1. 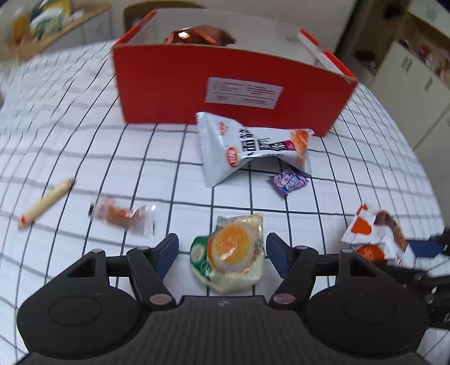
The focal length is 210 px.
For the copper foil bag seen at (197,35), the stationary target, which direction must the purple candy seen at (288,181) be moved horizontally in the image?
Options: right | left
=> left
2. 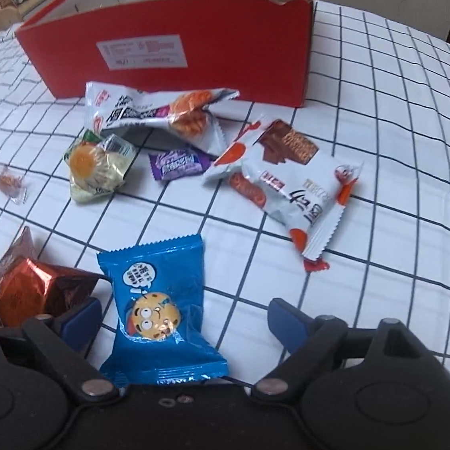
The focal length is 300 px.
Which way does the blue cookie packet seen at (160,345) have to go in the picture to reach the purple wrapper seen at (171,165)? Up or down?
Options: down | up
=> up
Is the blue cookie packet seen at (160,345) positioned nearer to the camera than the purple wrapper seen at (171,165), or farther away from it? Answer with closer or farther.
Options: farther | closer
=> closer
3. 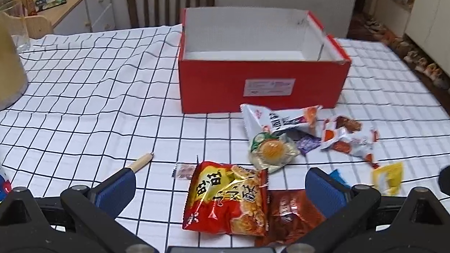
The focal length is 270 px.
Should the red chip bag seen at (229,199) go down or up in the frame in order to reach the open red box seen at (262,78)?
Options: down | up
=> up
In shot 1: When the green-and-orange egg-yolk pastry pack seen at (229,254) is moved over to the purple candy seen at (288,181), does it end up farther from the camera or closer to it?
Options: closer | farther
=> farther
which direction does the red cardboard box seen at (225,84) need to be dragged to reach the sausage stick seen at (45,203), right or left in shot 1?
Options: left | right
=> left
